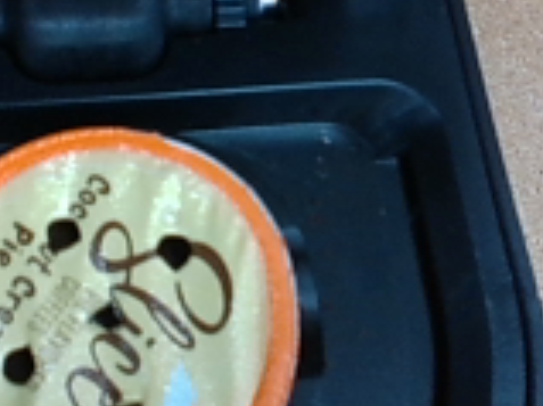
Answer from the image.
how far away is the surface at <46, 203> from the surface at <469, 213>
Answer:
6.0 cm
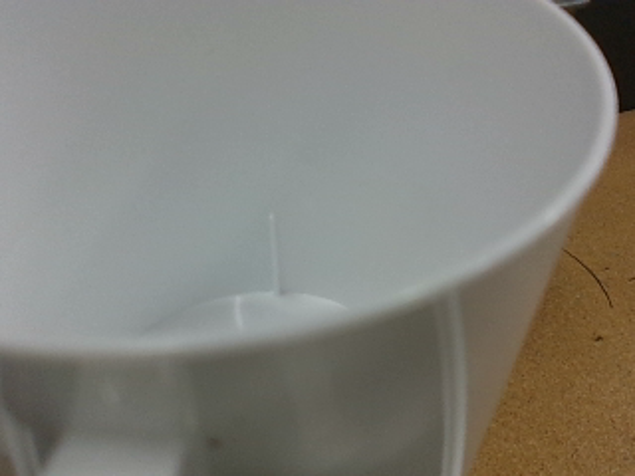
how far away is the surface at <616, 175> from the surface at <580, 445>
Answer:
48.1 cm
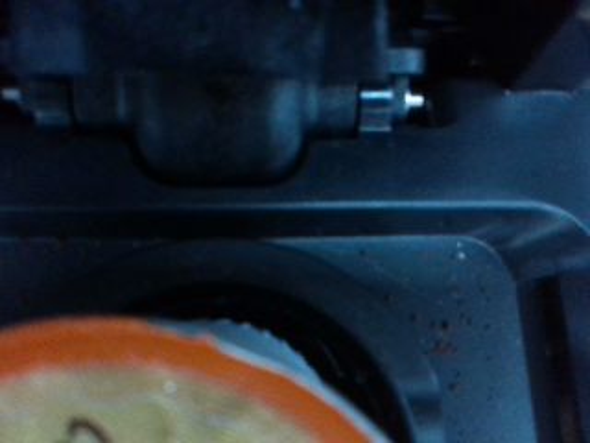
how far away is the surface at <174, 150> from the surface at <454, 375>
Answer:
4.9 cm
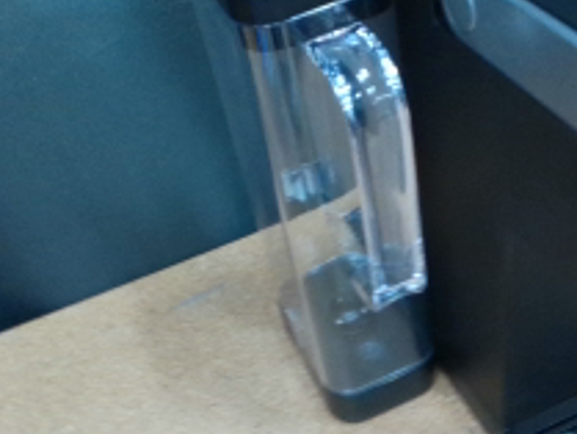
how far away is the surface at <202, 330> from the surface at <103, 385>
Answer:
7.9 cm
